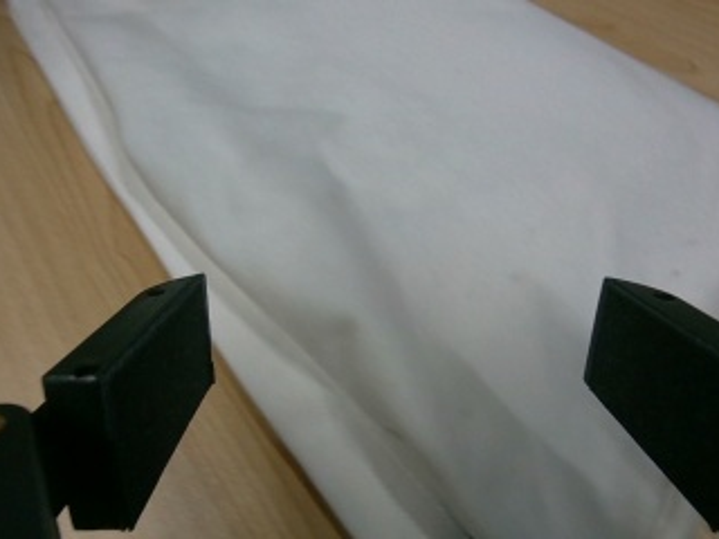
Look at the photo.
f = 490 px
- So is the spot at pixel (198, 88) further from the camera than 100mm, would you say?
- yes
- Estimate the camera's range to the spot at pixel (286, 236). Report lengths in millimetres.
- roughly 155mm
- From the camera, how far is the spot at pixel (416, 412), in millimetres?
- roughly 124mm
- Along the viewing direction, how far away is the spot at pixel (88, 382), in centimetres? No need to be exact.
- roughly 6cm
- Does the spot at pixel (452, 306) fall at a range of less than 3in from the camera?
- no
